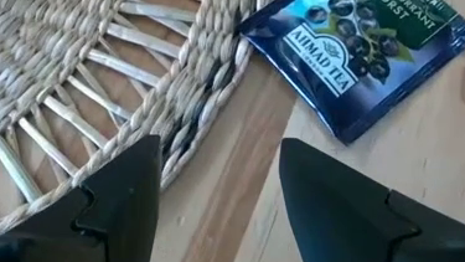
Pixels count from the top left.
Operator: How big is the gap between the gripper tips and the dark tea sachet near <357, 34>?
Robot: About 9.2 centimeters.
